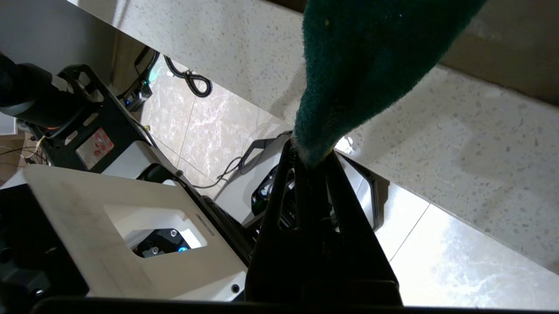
How far would I have to move to get from the point at (238, 44) to the point at (543, 256) in a straight line? Answer in m. Roughly is fine. 0.33
How far would I have to move to get from the point at (17, 263) to the point at (406, 281) in a straight line? Answer in m. Roughly is fine. 1.24
How far would I have to move to get from the point at (234, 180) to the point at (419, 207) in a straight line? Answer in m. Roughly is fine. 0.72
The point at (234, 180) is how far from the camera? Answer in m. Roughly is fine. 1.10
Would the point at (419, 207) be farther from the viewpoint than the point at (543, 256)? True or false? True.
I'd like to know which is nearer the camera: the point at (17, 263) or the point at (406, 281). point at (17, 263)
